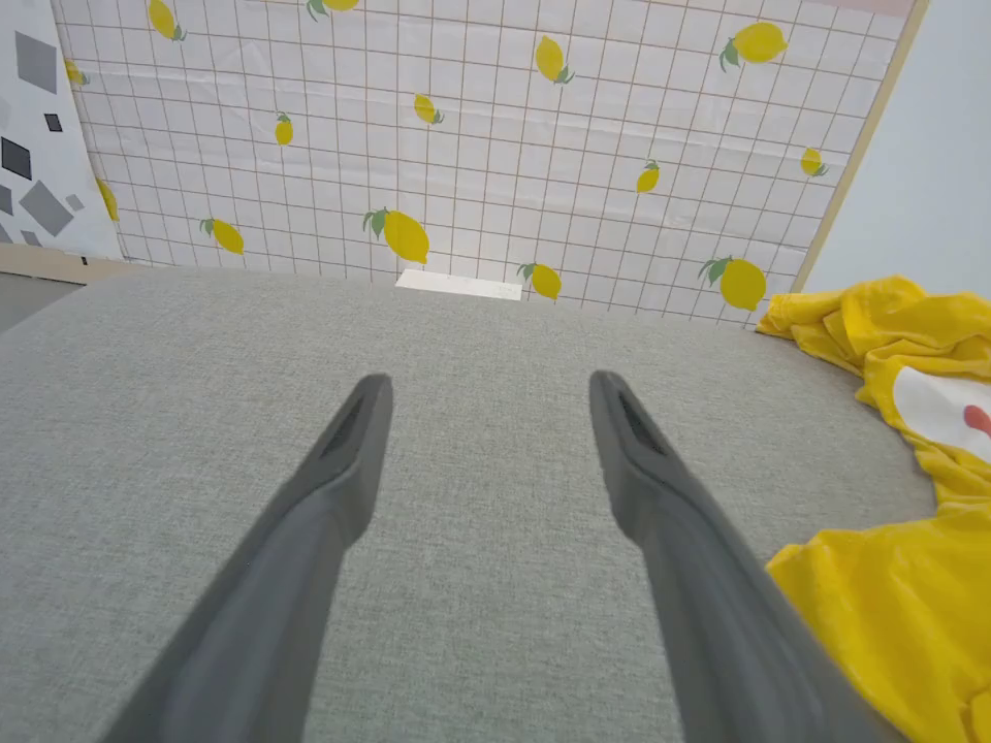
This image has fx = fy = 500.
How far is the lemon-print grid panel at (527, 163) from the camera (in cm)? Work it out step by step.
Physical size ≈ 124.5 cm
Edge pixels: (92, 163), (858, 163)
Apparent size = 858 - 92 = 766 px
Depth = focal length · physical size / apparent size = 500 · 124.5 / 766 = 81.3 cm
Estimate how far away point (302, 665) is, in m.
0.065
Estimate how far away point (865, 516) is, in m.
0.221
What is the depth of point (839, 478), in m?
0.241
